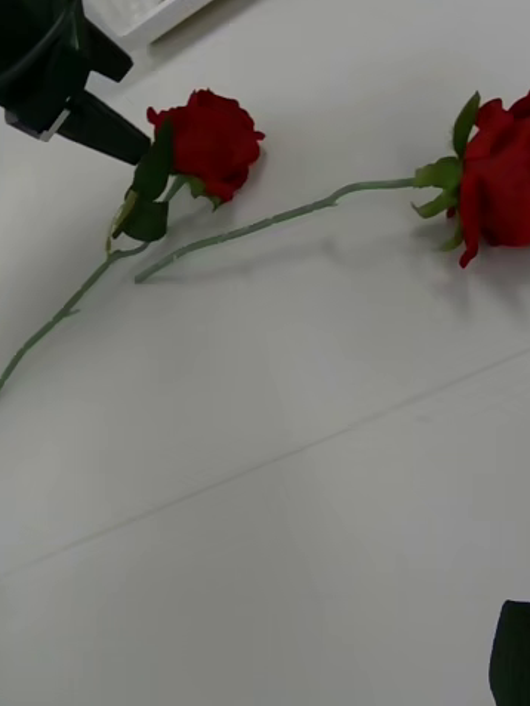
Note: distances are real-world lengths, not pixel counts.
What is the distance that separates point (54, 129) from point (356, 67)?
0.765ft

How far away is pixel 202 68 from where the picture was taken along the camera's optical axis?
529 mm

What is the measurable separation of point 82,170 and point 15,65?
239mm

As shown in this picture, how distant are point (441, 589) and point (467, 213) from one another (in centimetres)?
17.9

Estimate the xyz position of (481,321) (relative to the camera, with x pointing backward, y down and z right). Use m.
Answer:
(-0.312, -0.017, 0.113)

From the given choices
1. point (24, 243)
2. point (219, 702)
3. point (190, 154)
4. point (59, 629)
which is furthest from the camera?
point (24, 243)

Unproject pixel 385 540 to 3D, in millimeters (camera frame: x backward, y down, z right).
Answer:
(-286, 90, 57)

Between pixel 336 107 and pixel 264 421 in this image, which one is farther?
pixel 336 107

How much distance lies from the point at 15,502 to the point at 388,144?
0.356 m

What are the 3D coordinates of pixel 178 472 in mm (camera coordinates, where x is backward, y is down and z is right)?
(-352, 72, -53)

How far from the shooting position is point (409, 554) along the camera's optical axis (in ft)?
0.916

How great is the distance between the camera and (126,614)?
0.327m

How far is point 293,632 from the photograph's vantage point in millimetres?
286

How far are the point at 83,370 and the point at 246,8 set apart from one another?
0.380 metres

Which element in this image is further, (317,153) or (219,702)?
(317,153)

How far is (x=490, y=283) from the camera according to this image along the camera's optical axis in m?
0.319

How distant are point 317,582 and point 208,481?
86 mm

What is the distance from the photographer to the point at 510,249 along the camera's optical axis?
323 mm

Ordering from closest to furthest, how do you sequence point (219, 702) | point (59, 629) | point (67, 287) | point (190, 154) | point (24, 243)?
point (219, 702) < point (59, 629) < point (190, 154) < point (67, 287) < point (24, 243)

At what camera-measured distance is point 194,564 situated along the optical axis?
0.322 meters

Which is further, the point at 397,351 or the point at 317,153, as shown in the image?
the point at 317,153

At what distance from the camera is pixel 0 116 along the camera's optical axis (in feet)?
2.239

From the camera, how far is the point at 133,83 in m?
0.573
